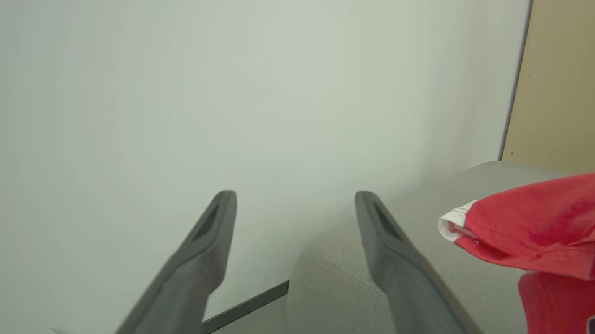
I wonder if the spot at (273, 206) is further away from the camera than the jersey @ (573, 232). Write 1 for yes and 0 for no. 1
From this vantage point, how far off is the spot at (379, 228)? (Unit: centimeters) I'd estimate 8.4 centimeters.
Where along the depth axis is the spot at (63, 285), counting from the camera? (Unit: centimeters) Approximately 57.9 centimeters.
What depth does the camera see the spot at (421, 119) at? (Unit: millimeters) About 1164 millimeters from the camera.
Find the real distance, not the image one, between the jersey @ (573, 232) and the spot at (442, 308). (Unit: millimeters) About 220 millimeters apart.
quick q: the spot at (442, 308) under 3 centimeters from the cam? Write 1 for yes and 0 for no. 0
